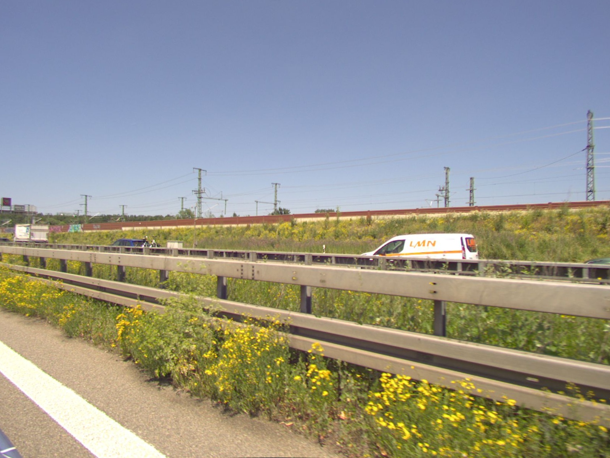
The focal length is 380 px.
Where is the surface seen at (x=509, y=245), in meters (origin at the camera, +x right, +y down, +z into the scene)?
(6.66, 0.52, 12.96)

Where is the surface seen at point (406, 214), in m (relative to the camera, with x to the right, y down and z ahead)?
(9.40, -1.30, 36.27)

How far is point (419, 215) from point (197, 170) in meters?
51.1

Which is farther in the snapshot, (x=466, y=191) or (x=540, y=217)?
(x=466, y=191)

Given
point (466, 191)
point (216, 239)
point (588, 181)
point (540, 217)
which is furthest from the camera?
point (466, 191)

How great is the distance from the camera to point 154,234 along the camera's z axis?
60.6 m

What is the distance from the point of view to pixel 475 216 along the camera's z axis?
30244 millimetres

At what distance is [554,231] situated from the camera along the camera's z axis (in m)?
26.1

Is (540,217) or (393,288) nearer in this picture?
(393,288)

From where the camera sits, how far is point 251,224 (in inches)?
1944

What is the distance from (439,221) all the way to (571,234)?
9088 mm

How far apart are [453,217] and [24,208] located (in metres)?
76.6

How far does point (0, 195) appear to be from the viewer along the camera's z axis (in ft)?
218

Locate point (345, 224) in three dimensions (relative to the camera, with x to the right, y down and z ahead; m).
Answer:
(3.92, -0.40, 37.78)

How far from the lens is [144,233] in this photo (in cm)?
6319

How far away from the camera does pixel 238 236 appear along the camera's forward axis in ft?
150

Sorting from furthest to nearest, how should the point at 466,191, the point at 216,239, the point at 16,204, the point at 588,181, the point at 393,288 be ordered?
the point at 16,204 > the point at 466,191 > the point at 216,239 > the point at 588,181 > the point at 393,288

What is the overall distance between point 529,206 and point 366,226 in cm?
1305

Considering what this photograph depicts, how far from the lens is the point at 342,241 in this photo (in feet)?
114

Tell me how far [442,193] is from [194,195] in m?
48.1

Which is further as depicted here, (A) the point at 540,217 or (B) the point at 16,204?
(B) the point at 16,204

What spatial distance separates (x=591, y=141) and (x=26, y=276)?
148ft

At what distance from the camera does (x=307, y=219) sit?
1719 inches
